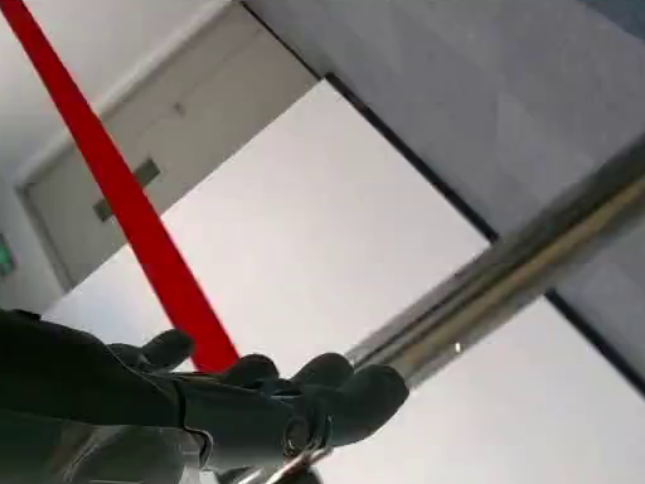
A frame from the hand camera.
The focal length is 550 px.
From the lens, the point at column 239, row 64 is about 3.95 meters away.
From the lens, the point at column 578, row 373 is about 2.46 meters away.
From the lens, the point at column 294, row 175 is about 3.20 meters away.
